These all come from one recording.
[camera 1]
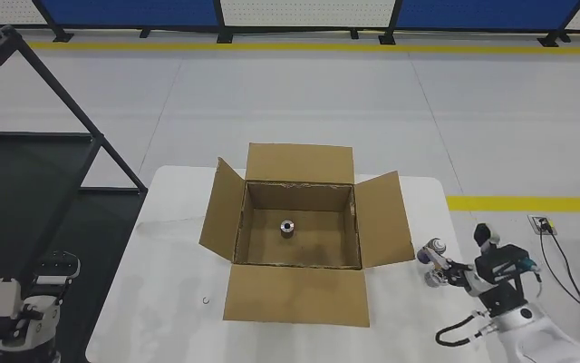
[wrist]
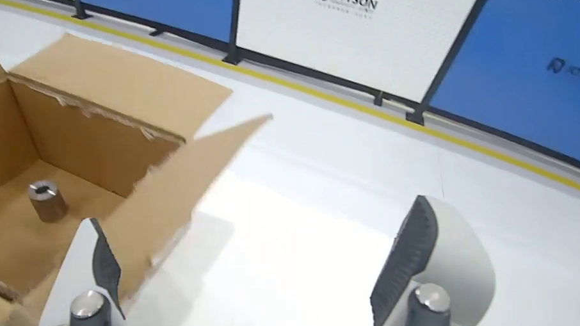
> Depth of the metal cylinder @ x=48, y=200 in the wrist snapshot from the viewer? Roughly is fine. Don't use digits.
Four hundred ten millimetres.
